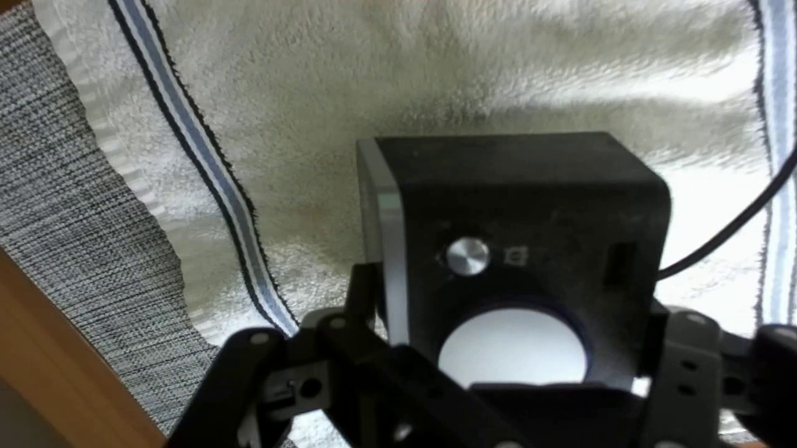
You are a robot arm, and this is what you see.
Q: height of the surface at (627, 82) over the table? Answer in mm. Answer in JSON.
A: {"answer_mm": 0}
